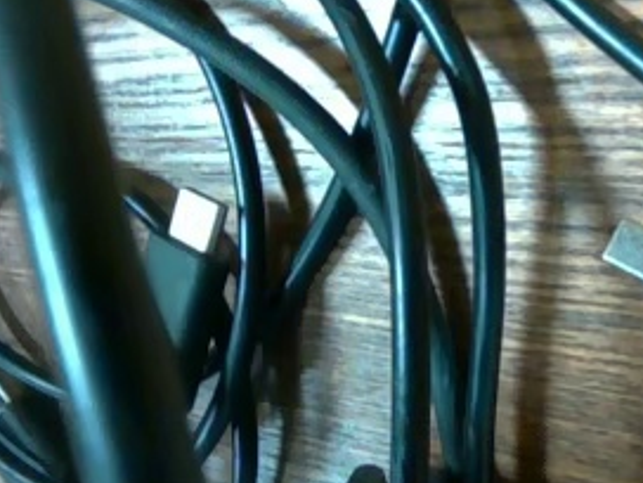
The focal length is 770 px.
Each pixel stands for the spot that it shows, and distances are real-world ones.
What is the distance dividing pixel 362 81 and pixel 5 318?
3.65 inches

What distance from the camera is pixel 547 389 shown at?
0.284 ft

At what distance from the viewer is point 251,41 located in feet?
0.341

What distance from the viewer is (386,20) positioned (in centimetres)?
9.1

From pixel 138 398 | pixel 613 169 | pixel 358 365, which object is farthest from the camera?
pixel 358 365

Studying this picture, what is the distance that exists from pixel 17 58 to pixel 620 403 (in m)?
0.069

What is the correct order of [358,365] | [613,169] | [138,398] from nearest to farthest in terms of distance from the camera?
1. [138,398]
2. [613,169]
3. [358,365]

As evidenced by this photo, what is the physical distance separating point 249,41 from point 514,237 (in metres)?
0.045

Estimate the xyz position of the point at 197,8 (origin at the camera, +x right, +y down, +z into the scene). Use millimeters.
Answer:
(-17, -33, 109)

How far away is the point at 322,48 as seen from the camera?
9.8cm

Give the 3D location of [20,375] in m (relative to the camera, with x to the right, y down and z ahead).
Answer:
(-0.050, 0.022, 0.134)

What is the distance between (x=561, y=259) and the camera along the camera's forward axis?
8.3cm

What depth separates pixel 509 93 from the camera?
8.4 centimetres

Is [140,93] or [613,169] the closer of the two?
[613,169]

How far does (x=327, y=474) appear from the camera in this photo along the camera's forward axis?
4.24 inches

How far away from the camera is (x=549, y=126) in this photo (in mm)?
82

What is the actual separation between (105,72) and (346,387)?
0.199 ft

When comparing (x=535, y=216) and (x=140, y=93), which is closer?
(x=535, y=216)

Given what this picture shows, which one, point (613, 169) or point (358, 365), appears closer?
point (613, 169)

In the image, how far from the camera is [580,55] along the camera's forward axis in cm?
7.9

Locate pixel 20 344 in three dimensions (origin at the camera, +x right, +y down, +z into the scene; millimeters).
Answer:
(-53, 18, 144)

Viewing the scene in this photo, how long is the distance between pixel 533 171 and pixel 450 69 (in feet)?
0.048

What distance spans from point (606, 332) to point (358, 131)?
0.037 meters
